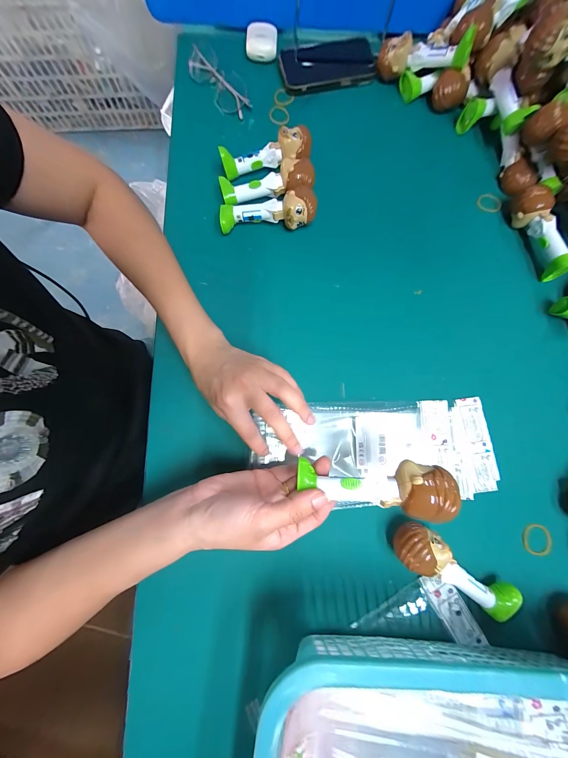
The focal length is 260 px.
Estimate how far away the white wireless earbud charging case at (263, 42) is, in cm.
40.1
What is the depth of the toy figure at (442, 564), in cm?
26.4
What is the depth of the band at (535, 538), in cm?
28.9
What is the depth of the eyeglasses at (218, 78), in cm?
39.0
